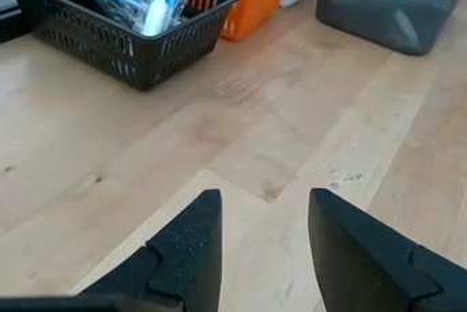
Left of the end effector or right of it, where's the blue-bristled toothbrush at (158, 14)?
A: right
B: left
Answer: B
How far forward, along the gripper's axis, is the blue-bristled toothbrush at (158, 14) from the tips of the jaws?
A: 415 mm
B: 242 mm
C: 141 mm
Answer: B
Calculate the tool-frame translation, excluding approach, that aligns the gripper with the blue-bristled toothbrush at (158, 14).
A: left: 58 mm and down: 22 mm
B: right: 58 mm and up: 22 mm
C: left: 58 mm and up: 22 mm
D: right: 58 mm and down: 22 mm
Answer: C
